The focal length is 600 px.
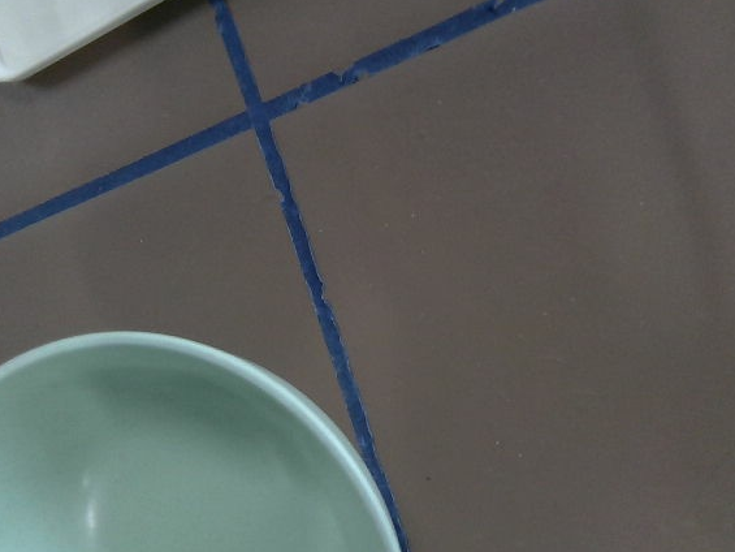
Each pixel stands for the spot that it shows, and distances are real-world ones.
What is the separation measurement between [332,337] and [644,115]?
0.186 m

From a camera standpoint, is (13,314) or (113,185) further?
(13,314)

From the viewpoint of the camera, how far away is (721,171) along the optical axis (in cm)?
26.2

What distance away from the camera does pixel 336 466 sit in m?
0.185

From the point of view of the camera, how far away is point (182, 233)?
1.139 ft

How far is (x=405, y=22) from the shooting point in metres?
0.292

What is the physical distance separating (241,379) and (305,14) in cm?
20.5

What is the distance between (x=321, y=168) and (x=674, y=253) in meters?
0.173

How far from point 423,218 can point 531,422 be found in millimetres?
115

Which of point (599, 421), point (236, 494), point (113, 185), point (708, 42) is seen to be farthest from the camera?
point (113, 185)

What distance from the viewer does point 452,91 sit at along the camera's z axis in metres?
0.290

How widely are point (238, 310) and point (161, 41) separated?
0.515 ft

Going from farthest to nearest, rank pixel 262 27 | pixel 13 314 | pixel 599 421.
pixel 13 314 > pixel 262 27 > pixel 599 421

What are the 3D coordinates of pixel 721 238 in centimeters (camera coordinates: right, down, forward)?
(15.4, -1.6, 26.6)

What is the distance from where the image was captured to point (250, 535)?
185 millimetres

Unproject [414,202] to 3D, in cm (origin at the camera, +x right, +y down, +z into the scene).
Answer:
(2.4, -3.7, 30.4)

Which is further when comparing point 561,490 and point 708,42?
point 561,490

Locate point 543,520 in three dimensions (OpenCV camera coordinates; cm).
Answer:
(8.9, 12.4, 30.8)

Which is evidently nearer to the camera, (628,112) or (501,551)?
(628,112)

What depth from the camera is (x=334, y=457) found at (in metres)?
0.183

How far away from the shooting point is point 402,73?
29.6cm

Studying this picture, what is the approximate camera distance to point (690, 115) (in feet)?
0.860

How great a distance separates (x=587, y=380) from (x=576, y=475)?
0.049m
